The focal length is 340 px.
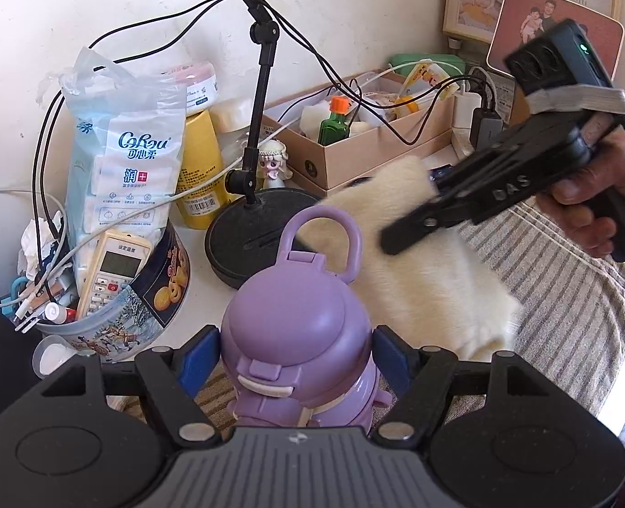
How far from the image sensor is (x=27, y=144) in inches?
12.54

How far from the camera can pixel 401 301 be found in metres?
0.208

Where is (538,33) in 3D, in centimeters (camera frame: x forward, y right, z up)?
(40.2, 40.5, 38.4)

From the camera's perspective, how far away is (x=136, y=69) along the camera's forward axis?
0.359 meters

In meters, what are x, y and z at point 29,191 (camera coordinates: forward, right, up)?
(0.354, -0.404, 0.089)

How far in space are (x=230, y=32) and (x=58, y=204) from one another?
0.336 metres

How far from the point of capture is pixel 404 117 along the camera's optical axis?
444mm

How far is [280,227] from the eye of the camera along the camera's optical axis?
40.7 cm

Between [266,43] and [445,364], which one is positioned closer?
[445,364]

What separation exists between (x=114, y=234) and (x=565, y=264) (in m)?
0.520

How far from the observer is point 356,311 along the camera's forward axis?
13.5 centimetres

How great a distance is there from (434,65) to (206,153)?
40.7 centimetres

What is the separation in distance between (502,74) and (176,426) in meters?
0.696

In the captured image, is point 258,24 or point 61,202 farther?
point 61,202

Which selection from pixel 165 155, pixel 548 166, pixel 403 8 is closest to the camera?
pixel 548 166

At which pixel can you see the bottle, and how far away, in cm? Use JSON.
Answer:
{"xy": [299, 347], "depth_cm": 11.8}

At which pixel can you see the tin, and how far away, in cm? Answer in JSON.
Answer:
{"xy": [149, 292], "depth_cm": 32.2}

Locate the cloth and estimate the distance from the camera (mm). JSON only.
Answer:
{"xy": [413, 275], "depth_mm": 209}

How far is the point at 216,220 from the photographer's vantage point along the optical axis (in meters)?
0.427

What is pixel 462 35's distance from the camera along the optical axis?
0.572 metres
